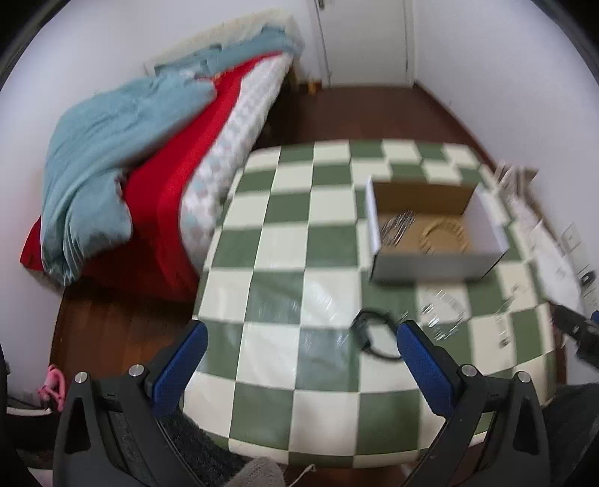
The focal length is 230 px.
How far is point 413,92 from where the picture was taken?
158.9cm

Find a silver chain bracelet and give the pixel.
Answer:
(396,224)

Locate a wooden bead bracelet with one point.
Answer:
(445, 235)

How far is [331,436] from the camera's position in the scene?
19.7 centimetres

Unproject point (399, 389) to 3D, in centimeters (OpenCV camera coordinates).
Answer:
(11.2, 15.5, 21.3)

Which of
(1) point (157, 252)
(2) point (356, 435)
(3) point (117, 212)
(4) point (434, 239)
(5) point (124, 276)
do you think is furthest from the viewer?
(5) point (124, 276)

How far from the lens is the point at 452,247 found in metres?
0.29

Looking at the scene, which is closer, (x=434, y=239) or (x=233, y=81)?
(x=434, y=239)

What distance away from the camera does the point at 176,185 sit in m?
0.41

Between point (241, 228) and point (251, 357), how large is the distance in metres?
0.21

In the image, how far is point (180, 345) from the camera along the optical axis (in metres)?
0.08

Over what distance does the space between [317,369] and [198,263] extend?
1.112 ft

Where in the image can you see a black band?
[374, 337]

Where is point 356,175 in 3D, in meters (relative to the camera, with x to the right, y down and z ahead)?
(0.101, -0.144, 0.400)

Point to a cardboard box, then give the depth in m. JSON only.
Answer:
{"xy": [434, 262], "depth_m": 0.235}

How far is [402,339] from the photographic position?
0.333 feet

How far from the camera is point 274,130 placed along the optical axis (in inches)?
56.15

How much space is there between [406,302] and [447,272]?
0.223 feet

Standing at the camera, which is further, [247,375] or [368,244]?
[368,244]

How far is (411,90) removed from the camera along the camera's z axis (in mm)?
1617

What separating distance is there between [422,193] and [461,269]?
0.12 m

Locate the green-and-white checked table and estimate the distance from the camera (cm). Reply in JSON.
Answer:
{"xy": [284, 292], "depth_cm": 30.4}

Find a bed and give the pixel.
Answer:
(112,149)
